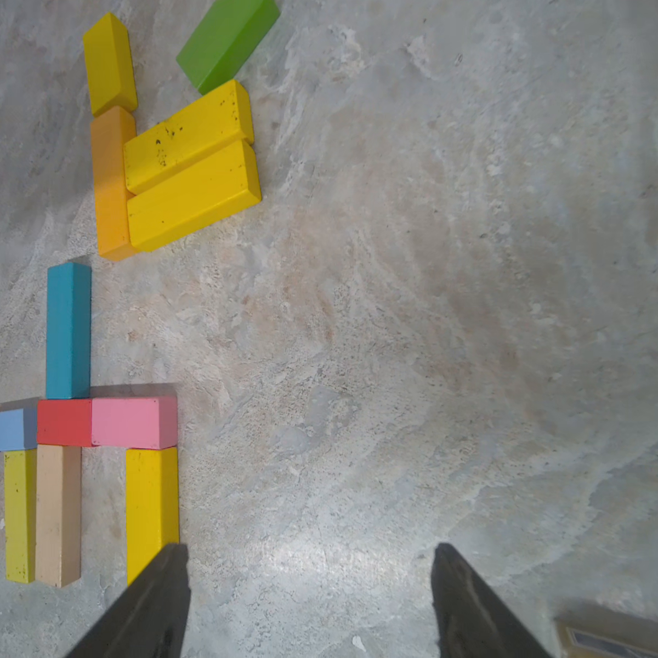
[INFO] sideways alignment to the long yellow block near x=213, y=190 (cm; count right as positive): -5.4
[INFO] hand-frame displacement to the green block near x=231, y=30 (cm; count right and down and forward as positive): -4.4, -14.4, 19.6
[INFO] the long yellow block near x=213, y=190 along-axis offset from the jaw tips (cm): 16.2
